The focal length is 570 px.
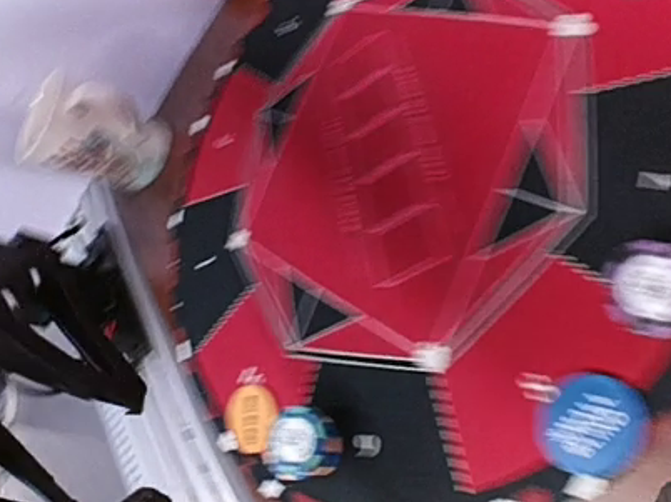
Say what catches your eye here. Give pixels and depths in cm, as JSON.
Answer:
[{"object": "blue disc", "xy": [591, 424], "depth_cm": 23.0}]

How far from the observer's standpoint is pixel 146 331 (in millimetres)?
517

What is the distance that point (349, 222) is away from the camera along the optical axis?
365 mm

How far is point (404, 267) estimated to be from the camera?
32.7cm

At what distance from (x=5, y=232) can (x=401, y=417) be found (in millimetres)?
644

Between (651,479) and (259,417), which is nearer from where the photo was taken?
(651,479)

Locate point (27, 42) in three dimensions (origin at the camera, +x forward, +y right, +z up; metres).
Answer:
(0.557, -0.359, 0.230)

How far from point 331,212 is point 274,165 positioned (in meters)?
0.081

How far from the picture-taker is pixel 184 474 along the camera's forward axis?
43.2 centimetres

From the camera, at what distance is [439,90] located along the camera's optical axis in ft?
1.111

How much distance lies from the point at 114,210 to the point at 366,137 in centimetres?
37.9

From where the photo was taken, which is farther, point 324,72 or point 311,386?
point 324,72

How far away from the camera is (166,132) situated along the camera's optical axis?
0.578m

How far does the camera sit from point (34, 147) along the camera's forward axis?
48.2cm

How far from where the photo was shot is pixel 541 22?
11.75 inches

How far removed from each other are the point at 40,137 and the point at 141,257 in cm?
15.6

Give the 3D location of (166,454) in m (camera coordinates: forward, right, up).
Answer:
(0.454, -0.148, -0.174)
